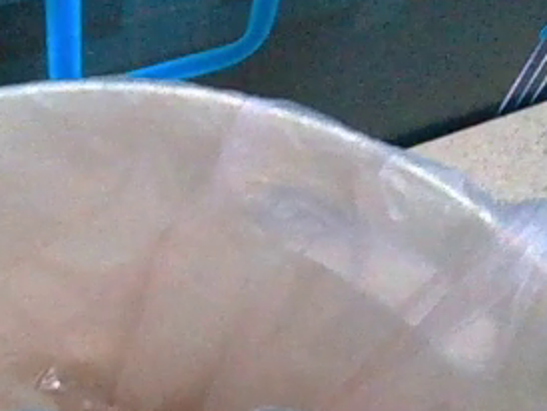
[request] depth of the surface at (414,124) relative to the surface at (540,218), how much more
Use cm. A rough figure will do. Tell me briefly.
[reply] My estimate is 42 centimeters.
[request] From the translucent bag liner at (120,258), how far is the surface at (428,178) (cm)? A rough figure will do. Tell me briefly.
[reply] Around 11 centimeters, point to point.
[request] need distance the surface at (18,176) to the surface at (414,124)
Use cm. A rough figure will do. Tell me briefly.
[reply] Approximately 45 centimeters.
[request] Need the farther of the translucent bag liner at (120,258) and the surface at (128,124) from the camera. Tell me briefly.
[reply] I think the translucent bag liner at (120,258).
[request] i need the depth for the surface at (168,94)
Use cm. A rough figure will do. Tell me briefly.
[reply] Its depth is about 22 centimeters.
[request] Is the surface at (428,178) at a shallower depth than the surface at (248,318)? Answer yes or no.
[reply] yes
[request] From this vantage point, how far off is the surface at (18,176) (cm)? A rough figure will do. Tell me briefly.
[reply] About 22 centimeters.
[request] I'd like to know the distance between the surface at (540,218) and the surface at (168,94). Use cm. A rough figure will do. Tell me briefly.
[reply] Somewhere around 10 centimeters.
